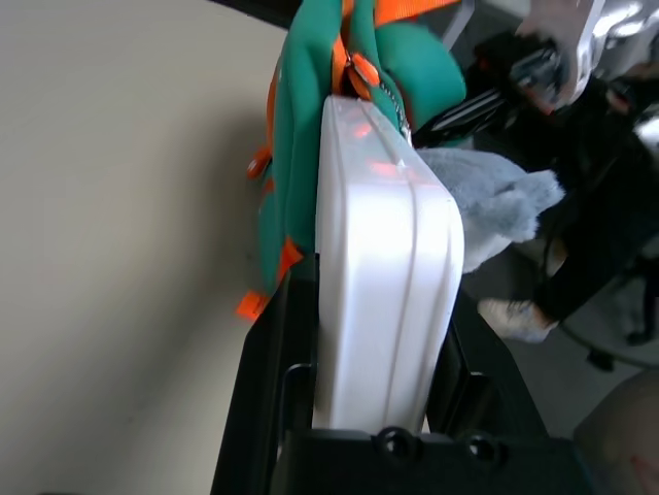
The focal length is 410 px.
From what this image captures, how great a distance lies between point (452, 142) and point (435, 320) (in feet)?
0.735

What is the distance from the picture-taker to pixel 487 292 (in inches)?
51.06

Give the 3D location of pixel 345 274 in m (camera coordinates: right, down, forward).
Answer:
(0.003, 0.005, 0.079)

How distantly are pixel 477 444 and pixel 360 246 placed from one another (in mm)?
38

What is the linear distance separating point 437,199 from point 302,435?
5.1cm

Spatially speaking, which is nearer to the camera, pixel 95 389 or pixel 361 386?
pixel 361 386

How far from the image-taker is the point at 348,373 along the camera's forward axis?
89 mm

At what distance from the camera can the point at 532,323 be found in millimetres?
1198

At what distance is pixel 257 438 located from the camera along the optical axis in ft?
0.220

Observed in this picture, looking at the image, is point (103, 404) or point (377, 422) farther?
point (103, 404)

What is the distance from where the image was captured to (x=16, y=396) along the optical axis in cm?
28.2

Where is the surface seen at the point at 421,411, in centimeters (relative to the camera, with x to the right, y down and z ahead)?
(2.2, 3.8, 9.6)

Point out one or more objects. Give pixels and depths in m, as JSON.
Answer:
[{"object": "pencil case", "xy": [386, 278], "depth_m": 0.080}]

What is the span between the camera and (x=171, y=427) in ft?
0.993

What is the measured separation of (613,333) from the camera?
4.085 feet

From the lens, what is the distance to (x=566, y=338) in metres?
1.303

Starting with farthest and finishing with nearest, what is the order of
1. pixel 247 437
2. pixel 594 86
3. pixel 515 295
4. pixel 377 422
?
pixel 515 295
pixel 594 86
pixel 377 422
pixel 247 437

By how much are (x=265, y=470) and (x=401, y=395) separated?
0.131 feet
